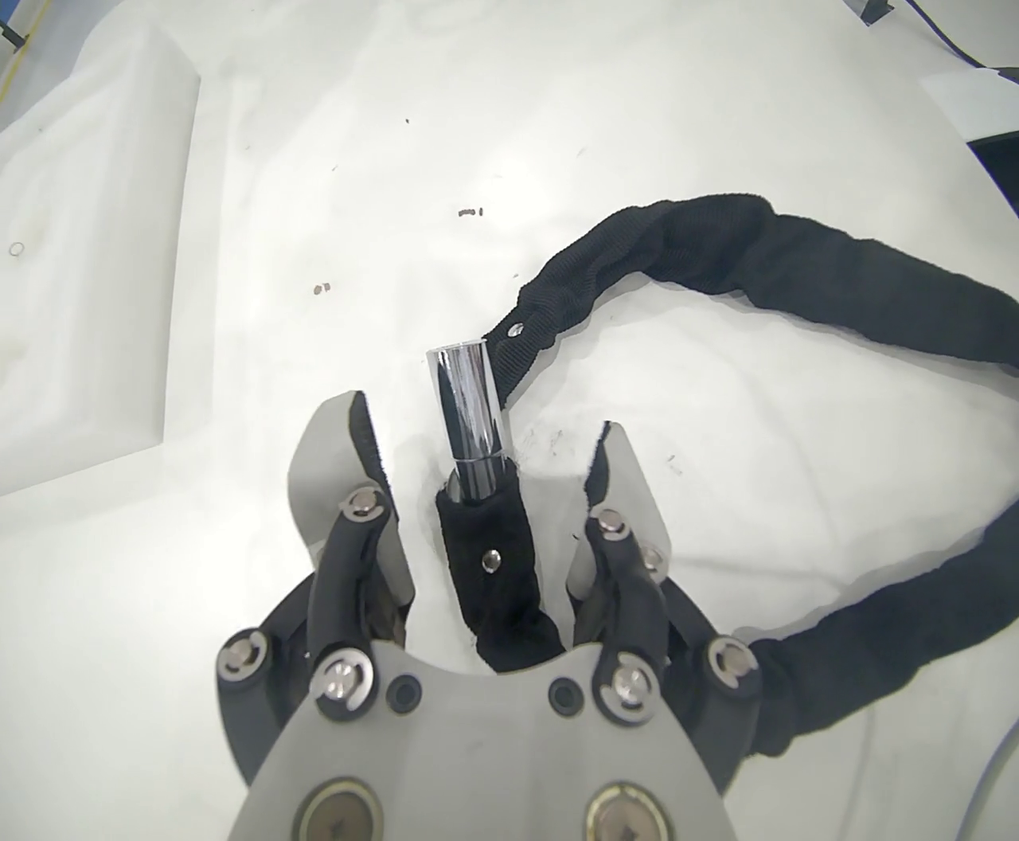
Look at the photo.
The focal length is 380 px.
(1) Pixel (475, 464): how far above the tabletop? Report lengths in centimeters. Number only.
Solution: 2.9
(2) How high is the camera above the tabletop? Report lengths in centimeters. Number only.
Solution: 14.0
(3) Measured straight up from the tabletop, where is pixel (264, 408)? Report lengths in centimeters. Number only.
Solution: 0.0
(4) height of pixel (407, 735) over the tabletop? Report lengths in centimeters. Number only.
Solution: 8.1
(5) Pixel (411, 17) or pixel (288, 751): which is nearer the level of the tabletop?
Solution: pixel (411, 17)
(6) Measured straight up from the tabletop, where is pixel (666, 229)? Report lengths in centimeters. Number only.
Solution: 2.0
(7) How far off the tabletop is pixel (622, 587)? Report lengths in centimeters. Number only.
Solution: 5.5
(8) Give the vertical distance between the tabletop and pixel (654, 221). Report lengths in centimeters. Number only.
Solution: 2.2
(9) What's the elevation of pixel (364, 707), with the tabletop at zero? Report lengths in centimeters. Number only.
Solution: 8.2
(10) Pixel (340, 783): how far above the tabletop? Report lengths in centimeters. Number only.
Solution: 8.7
